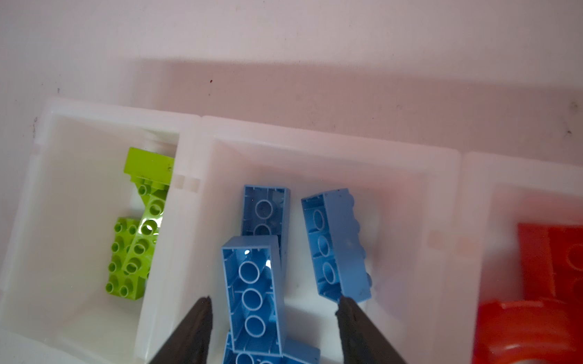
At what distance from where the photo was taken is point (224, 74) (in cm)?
21.1

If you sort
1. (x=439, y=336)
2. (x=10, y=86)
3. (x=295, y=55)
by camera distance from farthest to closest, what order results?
(x=10, y=86), (x=295, y=55), (x=439, y=336)

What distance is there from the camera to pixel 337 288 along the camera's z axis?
157 mm

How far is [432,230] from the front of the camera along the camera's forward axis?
0.323 feet

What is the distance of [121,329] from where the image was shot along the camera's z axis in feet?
0.598

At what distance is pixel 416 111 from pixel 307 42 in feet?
0.337

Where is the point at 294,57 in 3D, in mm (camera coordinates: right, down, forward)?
(1, -101, 201)

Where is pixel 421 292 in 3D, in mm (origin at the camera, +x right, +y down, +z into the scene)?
(50, 40, 97)

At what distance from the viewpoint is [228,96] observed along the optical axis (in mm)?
208

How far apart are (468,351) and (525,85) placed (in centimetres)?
17.1

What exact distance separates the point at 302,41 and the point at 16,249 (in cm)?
25.3

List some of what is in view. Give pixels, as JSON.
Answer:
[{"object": "close red plastic bricks", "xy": [572, 259]}]

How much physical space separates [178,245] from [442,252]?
4.70 inches

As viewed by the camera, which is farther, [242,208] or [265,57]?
[265,57]

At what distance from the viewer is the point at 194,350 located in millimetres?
71

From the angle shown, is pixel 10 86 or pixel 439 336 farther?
pixel 10 86

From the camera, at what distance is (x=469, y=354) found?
3.65 inches

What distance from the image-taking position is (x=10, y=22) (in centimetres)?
27.1
